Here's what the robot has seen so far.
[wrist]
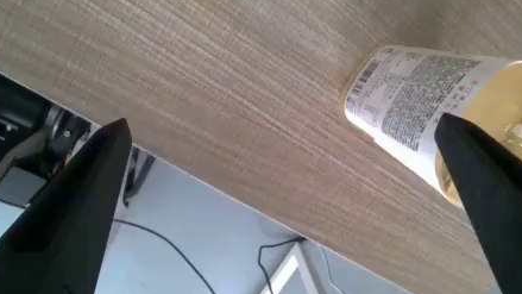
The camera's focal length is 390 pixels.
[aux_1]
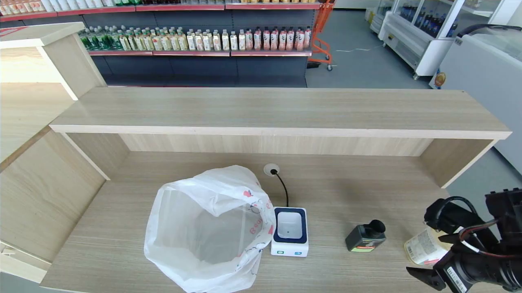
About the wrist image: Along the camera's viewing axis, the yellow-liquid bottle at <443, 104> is 171 millimetres out.
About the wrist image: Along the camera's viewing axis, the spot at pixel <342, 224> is 299 millimetres out.
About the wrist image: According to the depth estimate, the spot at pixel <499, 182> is 96 millimetres from the camera.
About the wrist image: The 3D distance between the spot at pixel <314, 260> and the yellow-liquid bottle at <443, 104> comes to 1064 millimetres.
